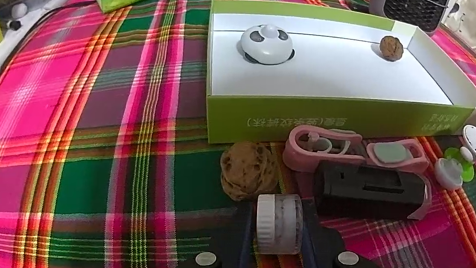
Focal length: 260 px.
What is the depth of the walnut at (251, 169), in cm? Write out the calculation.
True size ≈ 2.9 cm
Edge pixels: (221, 173), (279, 167)
Size in pixels = √((279 - 221)² + (173 - 167)²) = 58 px
Distance from the camera = focal length × true size / size in pixels = 260 × 2.9 / 58 = 13.0 cm
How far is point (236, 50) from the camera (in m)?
0.22
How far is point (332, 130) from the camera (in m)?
0.15
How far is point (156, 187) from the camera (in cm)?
12.9
